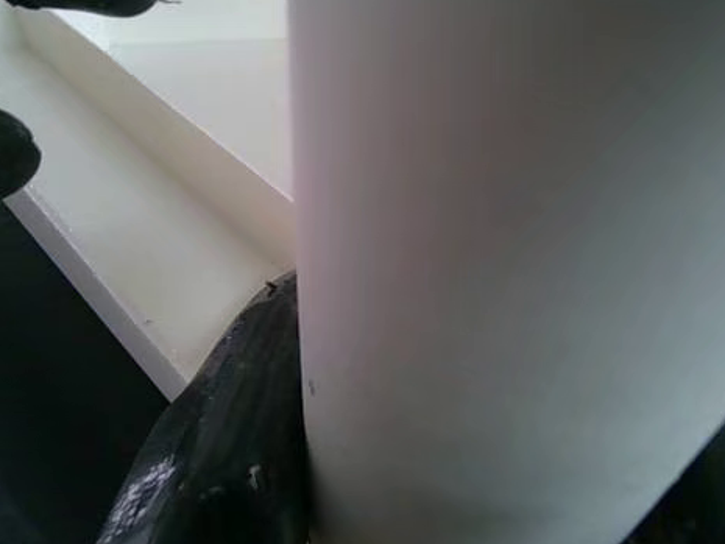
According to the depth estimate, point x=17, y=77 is 268 mm from the camera.
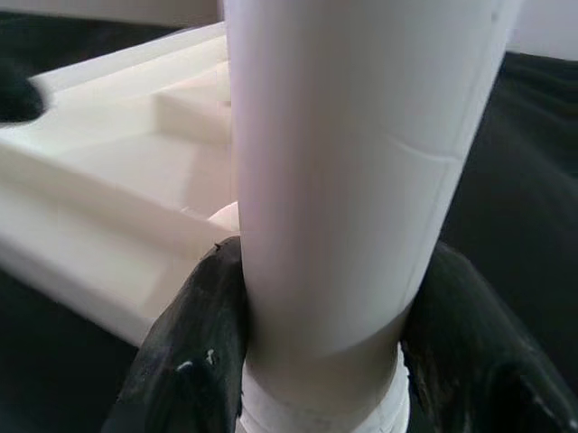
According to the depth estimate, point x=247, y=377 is 80 mm from the camera.
